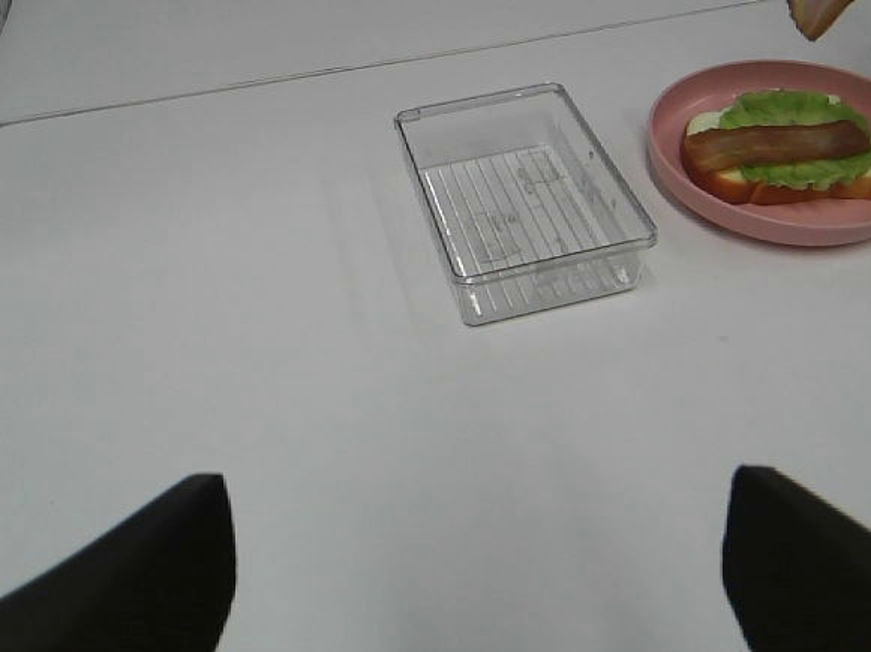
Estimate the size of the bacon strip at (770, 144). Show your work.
Actual size ~ 12.8 cm
Endpoints: (686, 153), (865, 134)
Size in the image = sqrt((865 - 686)**2 + (153 - 134)**2) = 180 px
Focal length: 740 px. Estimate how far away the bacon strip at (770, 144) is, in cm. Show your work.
Depth = focal length * actual size / size in the image = 740 * 12.8 / 180 = 52.6 cm
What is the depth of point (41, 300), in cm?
50.3
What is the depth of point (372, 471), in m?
0.408
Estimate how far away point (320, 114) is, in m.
0.644
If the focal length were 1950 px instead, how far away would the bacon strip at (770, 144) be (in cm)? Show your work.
Depth = focal length * actual size / size in the image = 1950 * 12.8 / 180 = 138.7 cm
